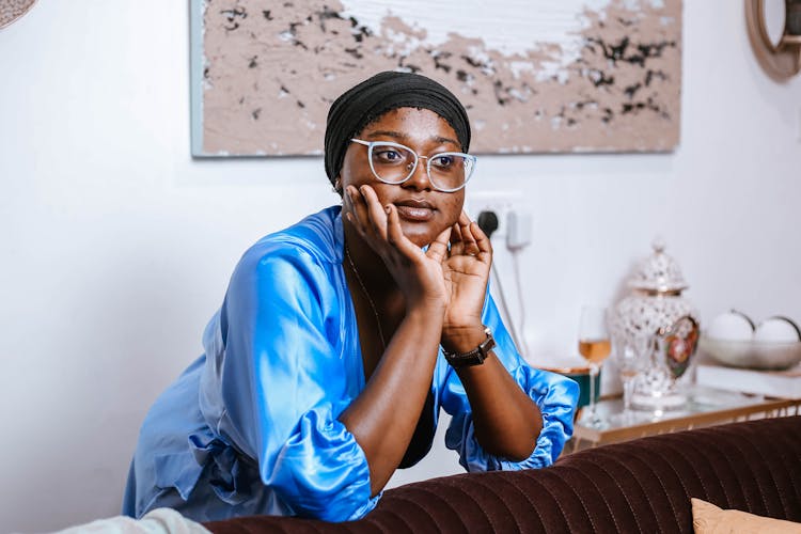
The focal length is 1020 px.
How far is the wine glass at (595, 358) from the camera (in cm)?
240.2
